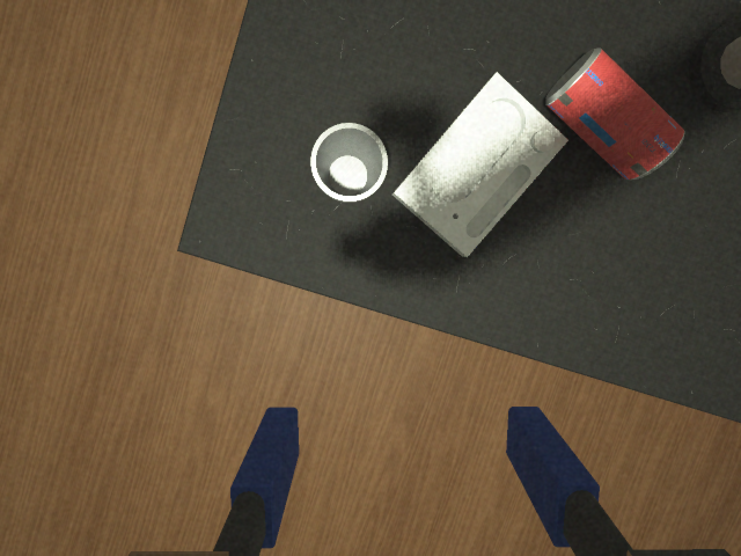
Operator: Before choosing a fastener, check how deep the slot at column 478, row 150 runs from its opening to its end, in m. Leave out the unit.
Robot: 0.012
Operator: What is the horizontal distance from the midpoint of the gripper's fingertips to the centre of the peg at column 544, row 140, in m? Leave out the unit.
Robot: 0.236
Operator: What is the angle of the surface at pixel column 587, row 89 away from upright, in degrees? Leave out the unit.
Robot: 63
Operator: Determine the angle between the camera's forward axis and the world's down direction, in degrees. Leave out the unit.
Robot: 7
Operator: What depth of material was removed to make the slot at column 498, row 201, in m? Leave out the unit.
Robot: 0.009
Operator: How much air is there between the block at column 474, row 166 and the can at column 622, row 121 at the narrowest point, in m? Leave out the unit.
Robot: 0.010
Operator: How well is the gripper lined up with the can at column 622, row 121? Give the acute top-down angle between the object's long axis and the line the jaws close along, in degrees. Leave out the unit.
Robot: 40
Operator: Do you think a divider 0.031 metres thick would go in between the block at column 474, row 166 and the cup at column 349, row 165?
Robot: No
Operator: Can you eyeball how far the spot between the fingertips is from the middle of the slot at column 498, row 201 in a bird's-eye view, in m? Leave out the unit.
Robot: 0.167
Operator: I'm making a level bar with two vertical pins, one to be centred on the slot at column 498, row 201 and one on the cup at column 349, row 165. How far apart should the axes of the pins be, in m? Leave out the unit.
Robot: 0.156
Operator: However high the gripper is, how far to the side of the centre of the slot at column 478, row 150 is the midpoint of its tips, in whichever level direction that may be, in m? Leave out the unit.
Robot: 0.183
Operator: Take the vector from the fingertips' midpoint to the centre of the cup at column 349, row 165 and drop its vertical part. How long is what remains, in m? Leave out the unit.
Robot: 0.116
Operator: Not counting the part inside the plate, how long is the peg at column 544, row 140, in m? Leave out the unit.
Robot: 0.007
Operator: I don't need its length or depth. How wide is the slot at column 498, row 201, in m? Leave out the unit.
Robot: 0.018
